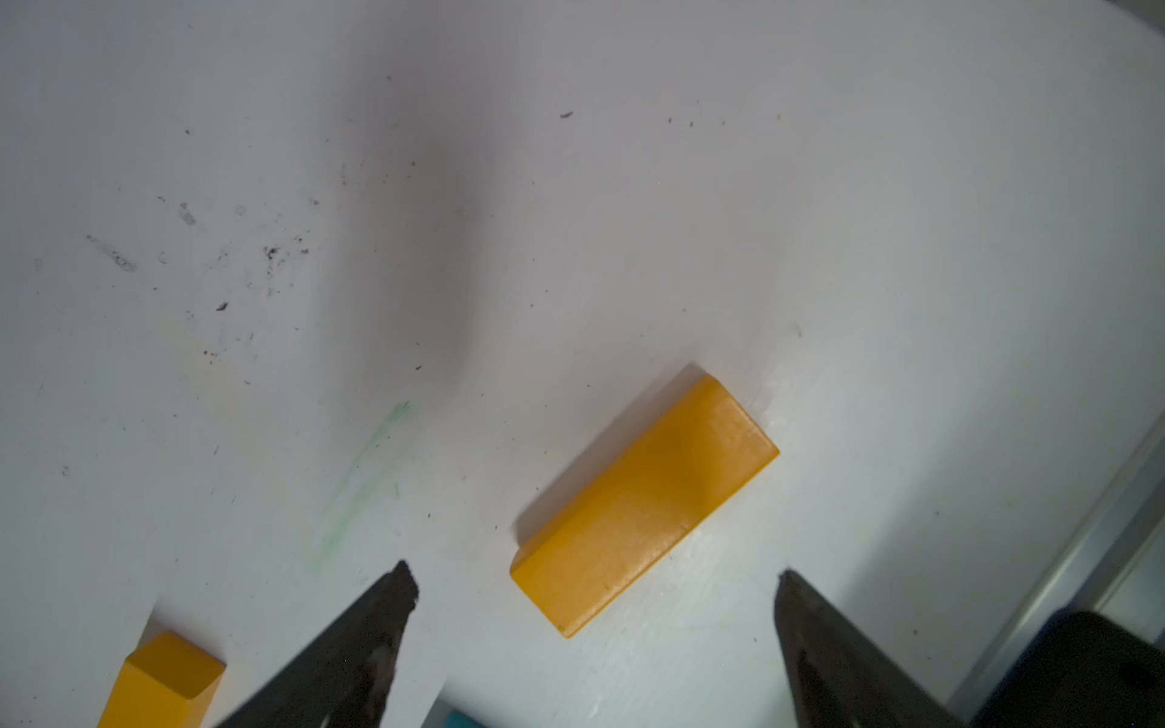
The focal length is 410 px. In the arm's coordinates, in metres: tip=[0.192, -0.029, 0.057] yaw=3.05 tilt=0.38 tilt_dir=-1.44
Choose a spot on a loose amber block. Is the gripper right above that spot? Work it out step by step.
Loose amber block: pixel (642, 504)
Where the gripper would land: (594, 512)
Gap right in the image ≈ 0.017 m
Gap up in the image ≈ 0.004 m
Image right, in the arm's axes = (cos(yaw), sin(yaw)) = (cos(3.05), sin(3.05)) = (-0.996, 0.091)
Image up, in the arm's axes = (-sin(yaw), cos(yaw)) = (-0.091, -0.996)
Move = gap right · image right + gap up · image up = 0.017 · (-0.996, 0.091) + 0.004 · (-0.091, -0.996) = (-0.017, -0.002) m
New position = tip + move = (0.192, -0.029) + (-0.017, -0.002) = (0.175, -0.031) m
Length of the move = √((-0.017)² + (-0.002)²) = 0.017 m
Lined up (within 0.02 m)? 0.017 < 0.02, so yes
